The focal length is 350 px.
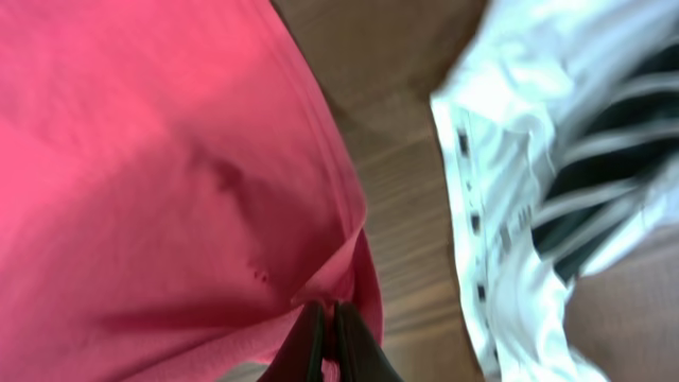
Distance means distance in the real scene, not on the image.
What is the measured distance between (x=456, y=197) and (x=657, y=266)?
0.145 meters

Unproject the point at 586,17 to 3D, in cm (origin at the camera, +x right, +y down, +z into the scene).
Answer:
(13.6, -9.4, 18.5)

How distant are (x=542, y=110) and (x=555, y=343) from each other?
138mm

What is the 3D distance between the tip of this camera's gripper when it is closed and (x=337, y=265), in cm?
13.7

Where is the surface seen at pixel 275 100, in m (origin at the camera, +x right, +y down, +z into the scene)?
(-0.040, -0.058, 0.223)

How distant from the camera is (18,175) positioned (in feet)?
0.860

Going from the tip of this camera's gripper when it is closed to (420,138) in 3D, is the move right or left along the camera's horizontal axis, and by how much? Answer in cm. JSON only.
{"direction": "right", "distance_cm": 5.5}

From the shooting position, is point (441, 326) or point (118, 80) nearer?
point (118, 80)

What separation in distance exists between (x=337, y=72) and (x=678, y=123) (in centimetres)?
18.2

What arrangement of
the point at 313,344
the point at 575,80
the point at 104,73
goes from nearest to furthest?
the point at 313,344
the point at 575,80
the point at 104,73

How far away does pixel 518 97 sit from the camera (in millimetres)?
193

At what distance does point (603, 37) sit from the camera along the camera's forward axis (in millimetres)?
185

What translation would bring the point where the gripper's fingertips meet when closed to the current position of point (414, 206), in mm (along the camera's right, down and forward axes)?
(54, -23, 143)

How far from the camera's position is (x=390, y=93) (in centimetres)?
21.7

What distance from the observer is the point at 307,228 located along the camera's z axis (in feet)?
0.796

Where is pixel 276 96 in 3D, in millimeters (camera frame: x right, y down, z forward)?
(-39, -61, 223)

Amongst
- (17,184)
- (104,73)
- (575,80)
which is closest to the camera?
(575,80)

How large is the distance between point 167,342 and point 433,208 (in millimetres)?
240

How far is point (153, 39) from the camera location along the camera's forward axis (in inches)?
8.62

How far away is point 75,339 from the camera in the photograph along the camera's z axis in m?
0.295

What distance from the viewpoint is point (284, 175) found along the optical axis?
23.5 cm

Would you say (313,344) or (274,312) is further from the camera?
(274,312)

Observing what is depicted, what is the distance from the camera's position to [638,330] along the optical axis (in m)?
0.247

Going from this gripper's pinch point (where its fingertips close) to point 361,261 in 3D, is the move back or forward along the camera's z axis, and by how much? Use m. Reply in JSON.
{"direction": "forward", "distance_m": 0.152}

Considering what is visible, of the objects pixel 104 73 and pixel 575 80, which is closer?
pixel 575 80

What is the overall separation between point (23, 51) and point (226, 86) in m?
0.144

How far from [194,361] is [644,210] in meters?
0.330
